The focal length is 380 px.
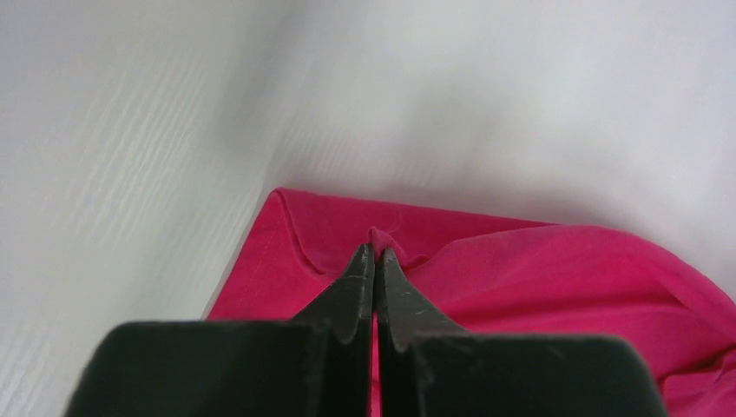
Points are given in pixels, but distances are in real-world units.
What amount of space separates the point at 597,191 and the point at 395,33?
181 millimetres

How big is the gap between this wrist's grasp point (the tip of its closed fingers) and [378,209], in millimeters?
74

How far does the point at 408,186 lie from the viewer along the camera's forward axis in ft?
0.746

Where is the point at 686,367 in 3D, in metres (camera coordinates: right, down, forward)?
(0.268, 0.136, 0.319)

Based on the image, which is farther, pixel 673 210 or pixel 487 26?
pixel 673 210

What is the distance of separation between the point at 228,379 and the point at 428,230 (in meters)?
0.201

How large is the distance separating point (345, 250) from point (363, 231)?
1.5 centimetres

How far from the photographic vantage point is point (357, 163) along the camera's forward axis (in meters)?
0.216

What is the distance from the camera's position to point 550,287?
256mm

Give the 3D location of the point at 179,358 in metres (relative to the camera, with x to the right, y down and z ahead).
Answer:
(-0.017, 0.013, 0.032)

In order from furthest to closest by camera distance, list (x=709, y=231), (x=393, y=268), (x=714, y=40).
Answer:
1. (x=709, y=231)
2. (x=714, y=40)
3. (x=393, y=268)

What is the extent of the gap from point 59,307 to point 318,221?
5.55 inches

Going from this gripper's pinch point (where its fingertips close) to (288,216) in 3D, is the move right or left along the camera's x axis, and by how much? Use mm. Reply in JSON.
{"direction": "left", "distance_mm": 47}

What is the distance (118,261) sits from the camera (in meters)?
0.195

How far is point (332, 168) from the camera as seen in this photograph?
8.38 inches

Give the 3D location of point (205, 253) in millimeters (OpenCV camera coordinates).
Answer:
(-93, 25, 205)

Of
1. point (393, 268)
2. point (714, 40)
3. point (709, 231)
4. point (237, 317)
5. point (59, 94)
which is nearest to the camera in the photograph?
point (393, 268)

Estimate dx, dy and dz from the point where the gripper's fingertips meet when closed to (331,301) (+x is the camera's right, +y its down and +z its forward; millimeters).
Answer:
(-10, 3, -58)

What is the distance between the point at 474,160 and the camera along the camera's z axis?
0.235m

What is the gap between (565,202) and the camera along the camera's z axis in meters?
0.261

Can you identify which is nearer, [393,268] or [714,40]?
[393,268]

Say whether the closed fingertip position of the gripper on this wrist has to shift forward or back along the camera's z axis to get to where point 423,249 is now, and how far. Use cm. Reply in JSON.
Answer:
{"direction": "forward", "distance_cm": 7.4}

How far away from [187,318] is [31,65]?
0.467ft

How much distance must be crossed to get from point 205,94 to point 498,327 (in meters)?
0.227

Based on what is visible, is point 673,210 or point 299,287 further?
point 673,210

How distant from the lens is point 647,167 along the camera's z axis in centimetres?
27.3

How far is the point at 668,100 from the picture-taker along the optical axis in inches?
10.37
